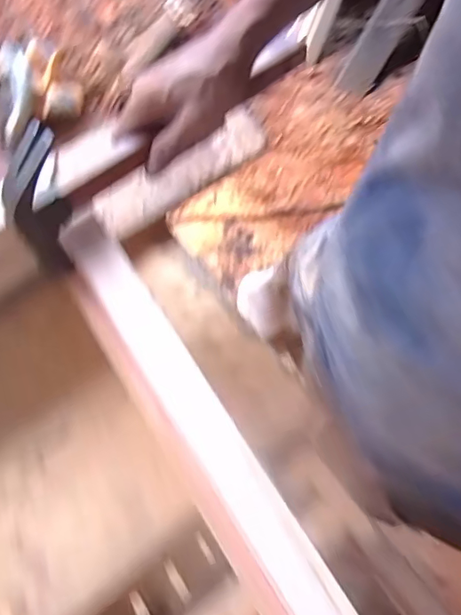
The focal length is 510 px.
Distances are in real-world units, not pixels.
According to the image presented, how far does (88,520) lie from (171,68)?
37.1 centimetres

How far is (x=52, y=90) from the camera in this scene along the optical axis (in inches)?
53.25

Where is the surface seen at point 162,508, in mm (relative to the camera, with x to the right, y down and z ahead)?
(-61, 163, 448)

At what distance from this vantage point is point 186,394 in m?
0.371

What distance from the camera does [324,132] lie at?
1513 mm

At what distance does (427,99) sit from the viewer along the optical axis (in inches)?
10.10

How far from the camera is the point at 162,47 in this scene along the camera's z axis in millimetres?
1481

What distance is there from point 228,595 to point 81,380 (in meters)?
0.225

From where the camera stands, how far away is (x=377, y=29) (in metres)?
1.433

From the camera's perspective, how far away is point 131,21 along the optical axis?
4.768 feet

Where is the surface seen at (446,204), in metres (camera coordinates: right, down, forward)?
(0.102, -0.052, 0.260)

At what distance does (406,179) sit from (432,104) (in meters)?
0.046

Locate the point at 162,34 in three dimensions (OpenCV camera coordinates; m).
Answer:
(-0.214, -0.862, 1.483)

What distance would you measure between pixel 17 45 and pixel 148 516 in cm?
139.2

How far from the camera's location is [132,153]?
39.0cm

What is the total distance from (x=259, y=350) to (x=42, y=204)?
10.53 inches

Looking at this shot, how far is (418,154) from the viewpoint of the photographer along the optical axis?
27.6cm
